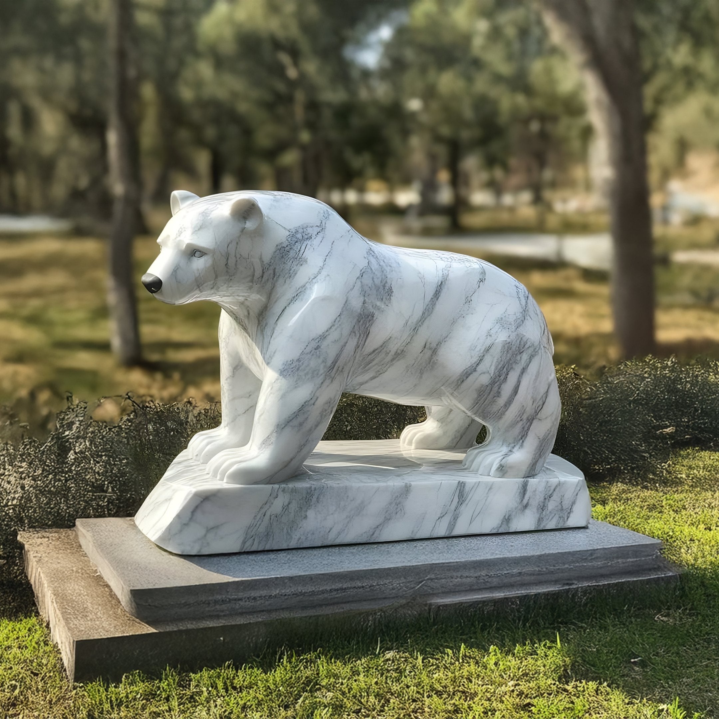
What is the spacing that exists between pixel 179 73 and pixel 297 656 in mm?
6585

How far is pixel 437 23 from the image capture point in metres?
8.84

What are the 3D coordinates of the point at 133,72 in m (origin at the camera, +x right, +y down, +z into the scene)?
(-2.08, -2.65, 7.81)

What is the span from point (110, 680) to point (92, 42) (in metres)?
6.51

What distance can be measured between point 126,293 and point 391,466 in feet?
14.9

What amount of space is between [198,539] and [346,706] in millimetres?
843

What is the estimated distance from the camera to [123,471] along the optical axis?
15.0ft

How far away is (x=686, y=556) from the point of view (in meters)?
4.43

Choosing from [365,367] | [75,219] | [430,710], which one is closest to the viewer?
[430,710]

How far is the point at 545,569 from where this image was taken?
140 inches

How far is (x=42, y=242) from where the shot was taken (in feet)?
25.1

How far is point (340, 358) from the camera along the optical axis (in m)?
3.31

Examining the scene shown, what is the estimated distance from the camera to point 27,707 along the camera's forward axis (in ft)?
9.16

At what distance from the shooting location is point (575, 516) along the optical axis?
153 inches

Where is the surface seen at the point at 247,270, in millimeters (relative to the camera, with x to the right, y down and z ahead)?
(-435, -346, 3287)

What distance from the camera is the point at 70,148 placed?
779cm

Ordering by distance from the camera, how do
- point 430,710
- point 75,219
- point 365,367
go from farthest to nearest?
point 75,219 → point 365,367 → point 430,710

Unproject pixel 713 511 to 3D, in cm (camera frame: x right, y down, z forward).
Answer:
(236, 101, 565)

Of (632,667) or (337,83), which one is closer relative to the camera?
(632,667)

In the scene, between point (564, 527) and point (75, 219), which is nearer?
point (564, 527)

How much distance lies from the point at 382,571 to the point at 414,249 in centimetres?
144

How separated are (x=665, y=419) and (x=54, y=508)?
4.93 metres

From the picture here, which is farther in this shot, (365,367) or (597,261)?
(597,261)
